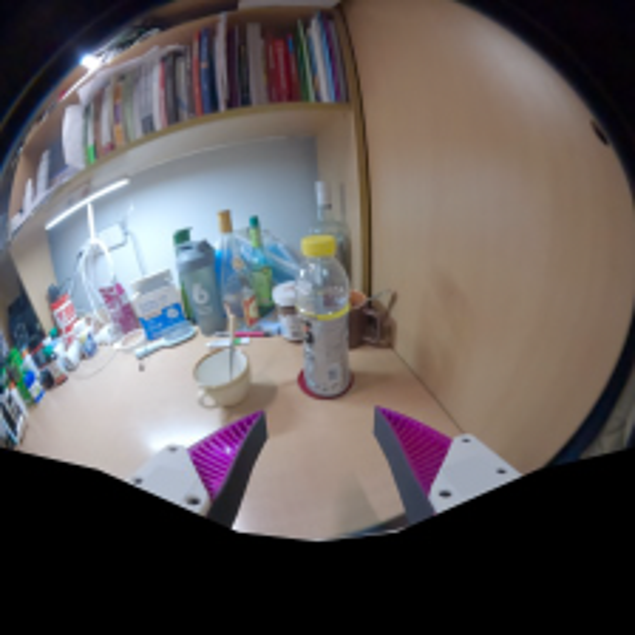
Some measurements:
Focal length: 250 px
required jaw opening for the bottle at x=321, y=282	6.0 cm.
closer to viewer the bottle at x=321, y=282 vs the small white cup at x=211, y=372	The bottle.
